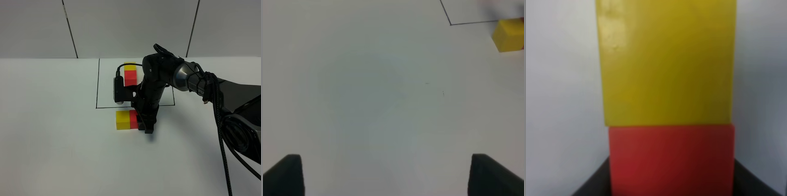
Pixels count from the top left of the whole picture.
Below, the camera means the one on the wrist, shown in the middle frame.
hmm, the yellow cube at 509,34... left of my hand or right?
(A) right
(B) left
(A) right
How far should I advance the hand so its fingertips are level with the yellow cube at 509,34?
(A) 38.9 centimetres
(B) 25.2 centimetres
(B) 25.2 centimetres
